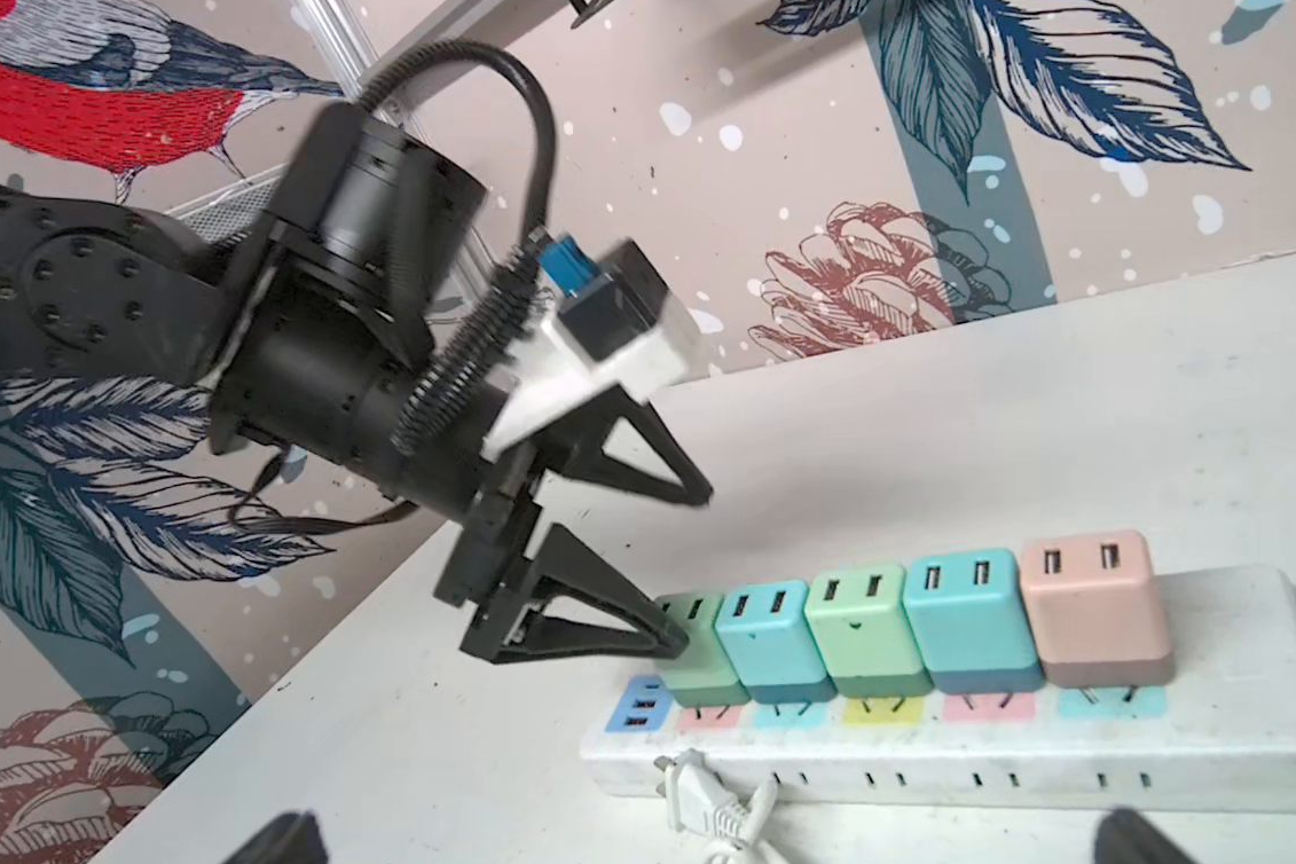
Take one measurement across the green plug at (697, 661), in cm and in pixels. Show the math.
Physical span ≈ 5.0 cm
Endpoints: (681, 594), (709, 706)
Span in pixels = √((709 − 681)² + (706 − 594)²) = 115 px
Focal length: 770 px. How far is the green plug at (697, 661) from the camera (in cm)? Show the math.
Distance = focal length × physical span ÷ span in pixels = 770 × 5.0 ÷ 115 = 33.5 cm
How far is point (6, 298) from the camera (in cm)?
25.8
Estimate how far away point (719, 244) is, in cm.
79.5
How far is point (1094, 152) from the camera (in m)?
0.580
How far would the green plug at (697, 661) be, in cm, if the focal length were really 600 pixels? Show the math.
Distance = focal length × physical span ÷ span in pixels = 600 × 5.0 ÷ 115 = 26.1 cm
